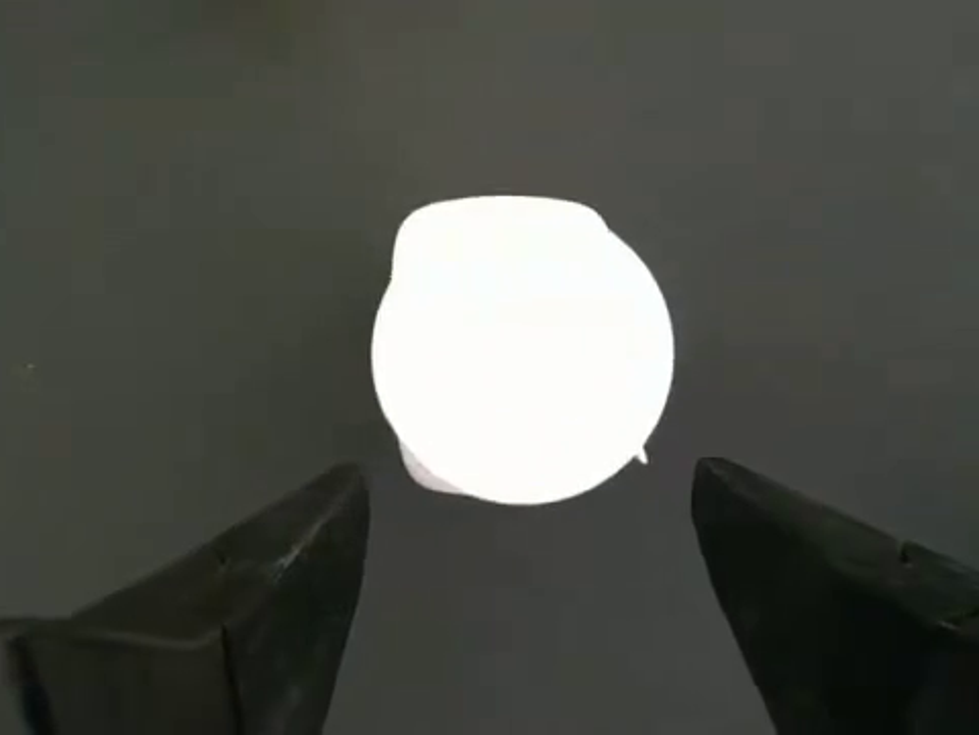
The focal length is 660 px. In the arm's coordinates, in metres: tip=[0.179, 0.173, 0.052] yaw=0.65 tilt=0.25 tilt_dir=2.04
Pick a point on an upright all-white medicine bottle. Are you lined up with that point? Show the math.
Upright all-white medicine bottle: pixel (523, 350)
Spot straight below the gripper: (530, 483)
Offset right in the picture ≈ -0.005 m
Offset up in the picture ≈ 0.024 m
Picture right, in the arm's axes = (cos(yaw), sin(yaw)) = (cos(0.65), sin(0.65)) = (0.796, 0.605)
Picture up, in the arm's axes = (-sin(yaw), cos(yaw)) = (-0.605, 0.796)
Move = offset right × picture right + offset up × picture up = -0.005 × (0.796, 0.605) + 0.024 × (-0.605, 0.796) = (-0.018, 0.016) m
Goal = tip + move = (0.179, 0.173) + (-0.018, 0.016) = (0.161, 0.189) m
Distance to move = √((-0.018)² + 0.016²) = 0.024 m
Lined up (within 0.02 m)? 0.024 ≥ 0.02, so no
